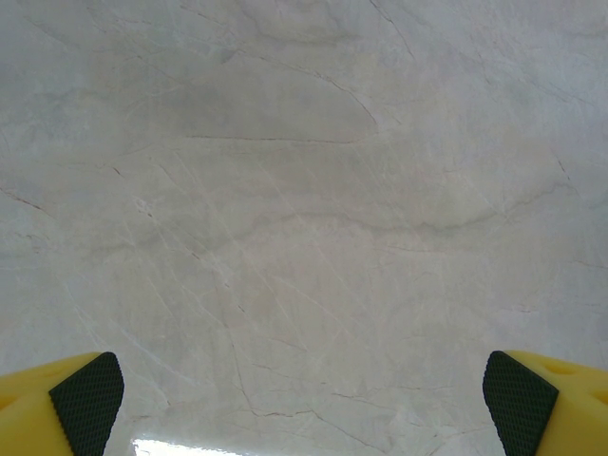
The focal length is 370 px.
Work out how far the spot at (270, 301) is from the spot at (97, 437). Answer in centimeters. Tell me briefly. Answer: A string stretched from the spot at (270, 301) to the spot at (97, 437) would measure 13.6 centimeters.
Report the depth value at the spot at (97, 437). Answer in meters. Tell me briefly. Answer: The spot at (97, 437) appears at a camera distance of 0.083 meters.
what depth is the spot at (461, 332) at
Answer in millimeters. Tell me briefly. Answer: The distance from the camera to the spot at (461, 332) is 255 millimeters.
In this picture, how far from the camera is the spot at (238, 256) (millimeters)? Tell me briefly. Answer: In this image, the depth of the spot at (238, 256) is roughly 211 millimeters.
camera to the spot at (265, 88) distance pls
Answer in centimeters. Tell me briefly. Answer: The distance between the lens and the spot at (265, 88) is 21.8 centimeters.
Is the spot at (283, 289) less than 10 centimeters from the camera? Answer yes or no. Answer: No
